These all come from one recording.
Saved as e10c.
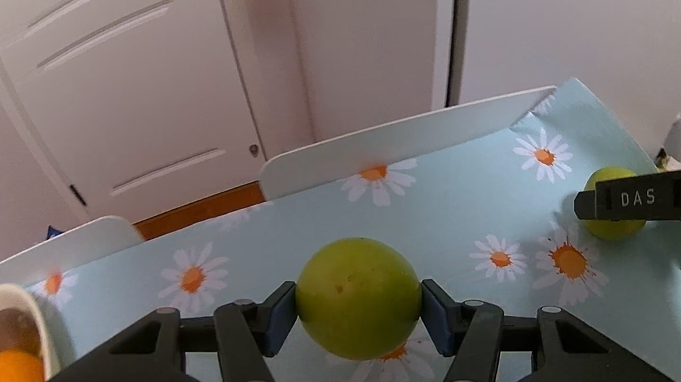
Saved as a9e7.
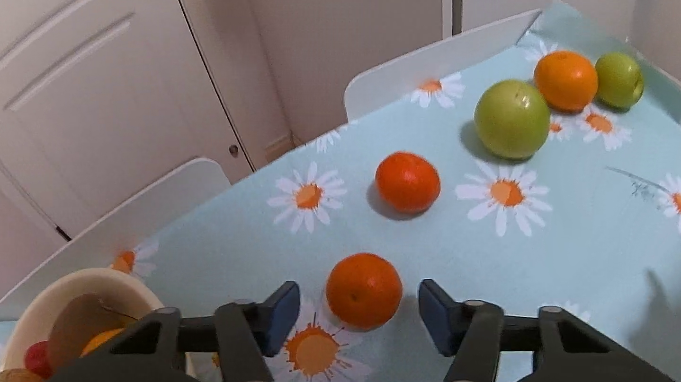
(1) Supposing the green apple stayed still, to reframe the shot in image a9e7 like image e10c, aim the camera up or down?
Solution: Up
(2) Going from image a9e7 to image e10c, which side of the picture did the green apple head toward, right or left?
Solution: Left
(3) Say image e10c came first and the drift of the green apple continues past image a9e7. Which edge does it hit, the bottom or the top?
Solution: The top
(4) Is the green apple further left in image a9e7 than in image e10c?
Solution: No
